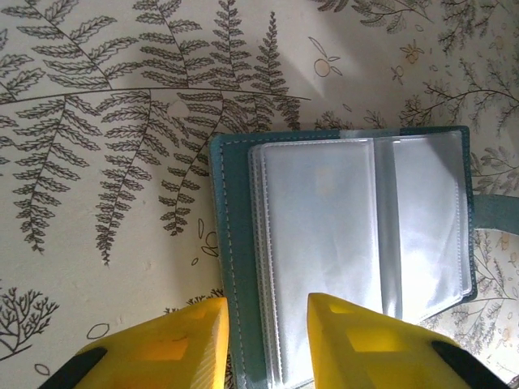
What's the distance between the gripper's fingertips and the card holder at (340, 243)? 4.9 cm
